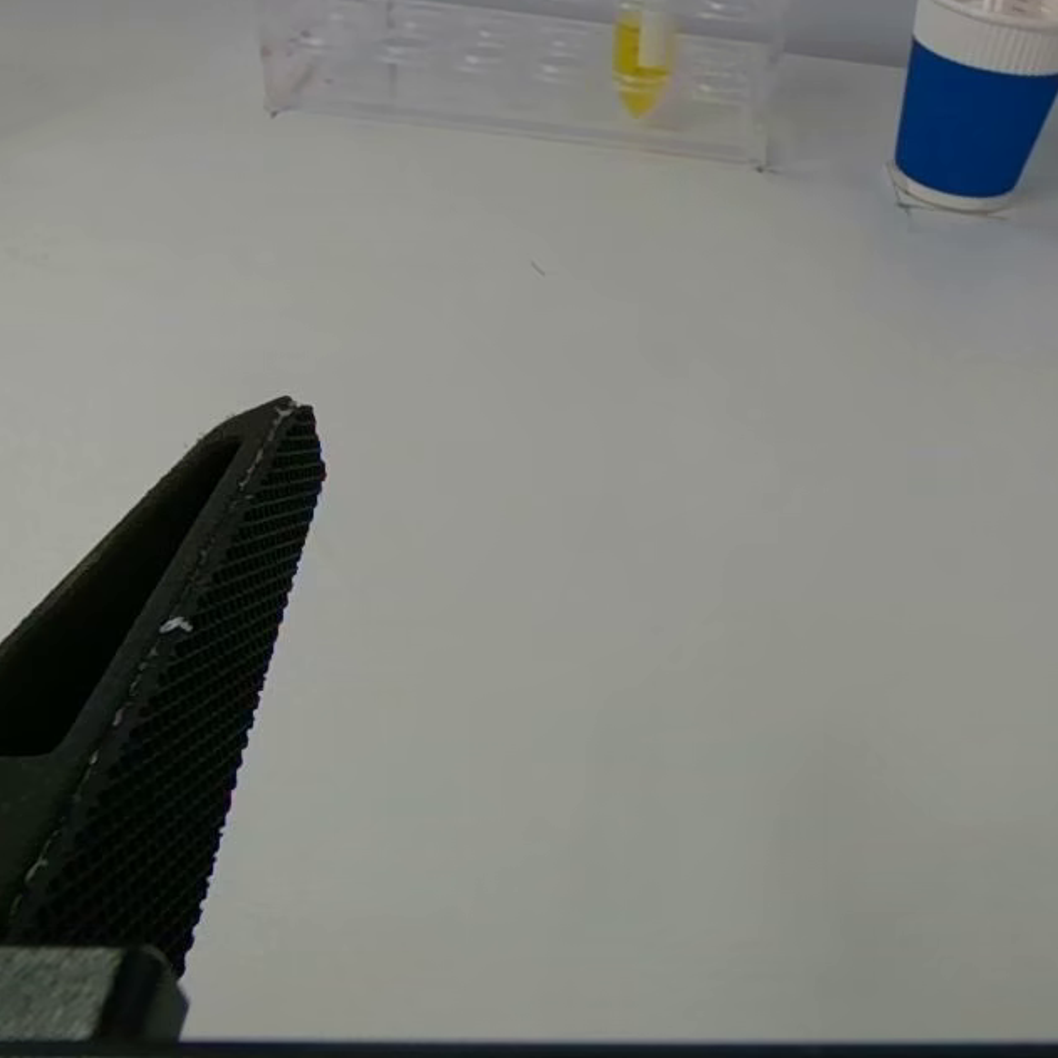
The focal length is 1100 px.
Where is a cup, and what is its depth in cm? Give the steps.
Pixel: (993, 57)
Edge pixels: (962, 209), (1005, 11)
Size in pixels = √((1005 − 962)² + (209 − 11)²) = 203 px
Real size ≈ 8.9 cm
Depth = focal length × real size ÷ size in pixels = 1100 × 8.9 ÷ 203 = 48.2 cm
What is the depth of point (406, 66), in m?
0.533
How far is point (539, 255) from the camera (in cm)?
43.1
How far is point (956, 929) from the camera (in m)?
0.229
